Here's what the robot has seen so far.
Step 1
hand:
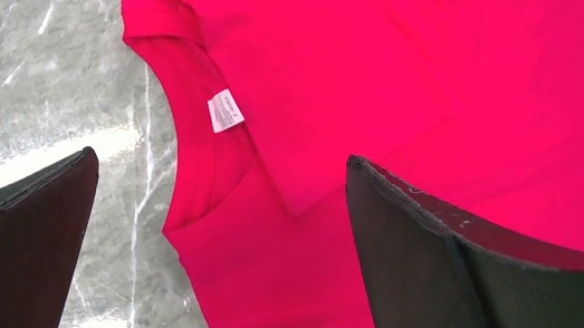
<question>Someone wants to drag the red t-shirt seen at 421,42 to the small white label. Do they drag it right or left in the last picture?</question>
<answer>Left</answer>
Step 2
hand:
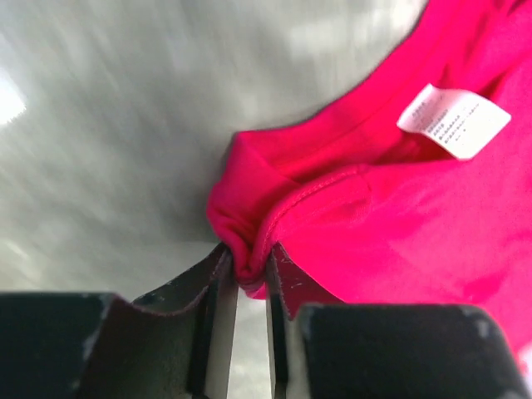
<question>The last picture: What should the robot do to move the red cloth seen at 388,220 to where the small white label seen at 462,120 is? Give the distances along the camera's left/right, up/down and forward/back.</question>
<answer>2.4 cm right / 4.6 cm up / 2.6 cm back</answer>
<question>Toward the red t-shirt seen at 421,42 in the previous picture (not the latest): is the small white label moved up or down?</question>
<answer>Up</answer>
